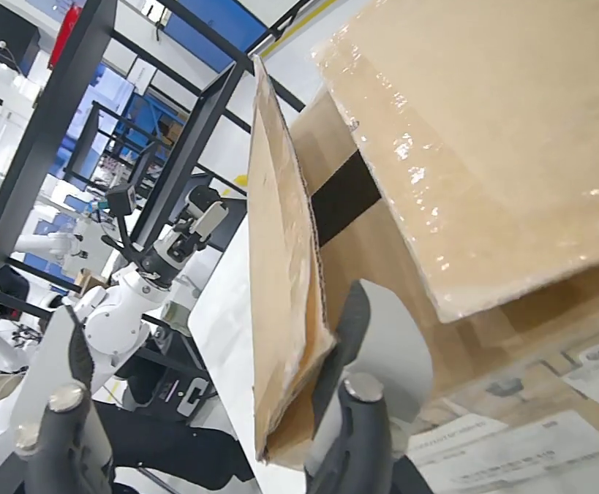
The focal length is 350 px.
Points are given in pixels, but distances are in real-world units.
Tell me how far it is between the spot at [157, 38] and the spot at [44, 244]. Tell me briefly.
=> 3.48 m
From where this photo was taken, how far away is the spot at [299, 4]? Tell me briefly.
=> Around 3.15 m.
Distance of the spot at [157, 38] from the lens? Tell me briefly.
=> 3.95 m from the camera.
Which of the spot at [186, 399] and the spot at [60, 82] is the camera farther from? Tell me briefly.
=> The spot at [186, 399] is deeper.
Next: the spot at [44, 244] or the spot at [7, 257], which is closer to the camera? Tell me briefly.
=> The spot at [7, 257], I think.
What distance is the spot at [280, 493] from the camera at? Tell me briefly.
=> Estimated at 0.35 m.
